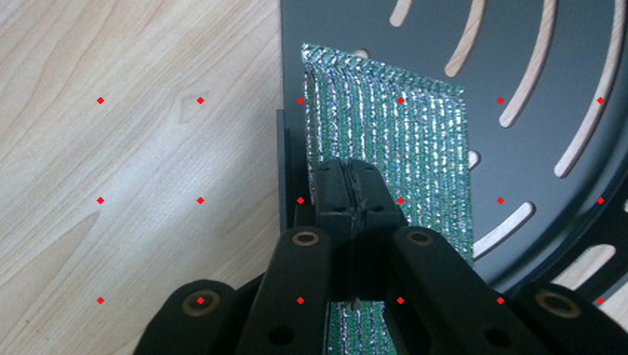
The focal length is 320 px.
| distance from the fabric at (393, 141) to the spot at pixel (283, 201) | 6.1 cm |
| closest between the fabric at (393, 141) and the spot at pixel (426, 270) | the spot at pixel (426, 270) |
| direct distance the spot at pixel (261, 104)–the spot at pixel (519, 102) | 13.9 cm |
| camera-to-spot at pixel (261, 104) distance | 17.0 cm |
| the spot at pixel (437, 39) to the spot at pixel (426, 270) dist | 15.2 cm |
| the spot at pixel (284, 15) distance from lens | 17.1 cm |
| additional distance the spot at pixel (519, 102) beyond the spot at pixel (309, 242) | 9.7 cm |
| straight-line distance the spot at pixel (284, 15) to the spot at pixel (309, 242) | 14.0 cm |
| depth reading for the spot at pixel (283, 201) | 16.3 cm |
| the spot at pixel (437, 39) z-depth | 17.4 cm |
